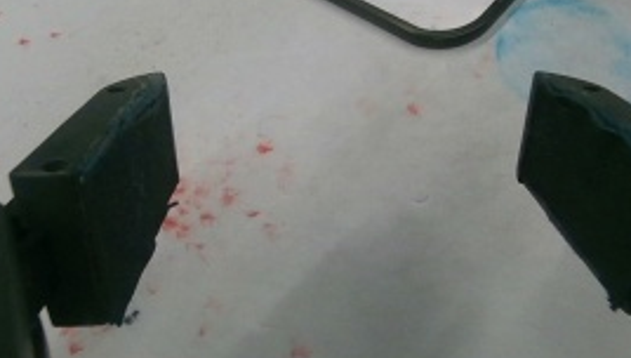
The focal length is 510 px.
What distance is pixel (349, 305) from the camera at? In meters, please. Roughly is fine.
0.13 meters.
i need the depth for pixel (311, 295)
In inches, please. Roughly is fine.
The camera is 5 inches from pixel (311, 295).
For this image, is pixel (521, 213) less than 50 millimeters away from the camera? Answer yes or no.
no
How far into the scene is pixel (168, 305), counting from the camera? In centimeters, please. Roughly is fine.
14 centimeters.
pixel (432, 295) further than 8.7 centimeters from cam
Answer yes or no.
yes
